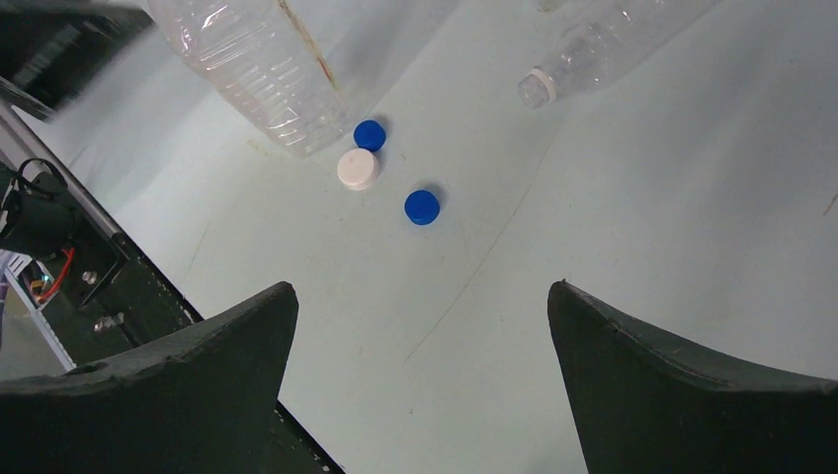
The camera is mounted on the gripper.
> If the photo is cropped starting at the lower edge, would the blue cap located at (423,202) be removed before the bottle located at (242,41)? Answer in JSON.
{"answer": "yes"}
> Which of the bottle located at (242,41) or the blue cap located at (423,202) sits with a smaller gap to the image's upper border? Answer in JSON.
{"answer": "the bottle"}
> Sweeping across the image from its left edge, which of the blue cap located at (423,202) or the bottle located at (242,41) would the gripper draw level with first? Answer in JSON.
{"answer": "the bottle"}
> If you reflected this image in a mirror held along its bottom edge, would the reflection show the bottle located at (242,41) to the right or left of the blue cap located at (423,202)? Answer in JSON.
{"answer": "left"}
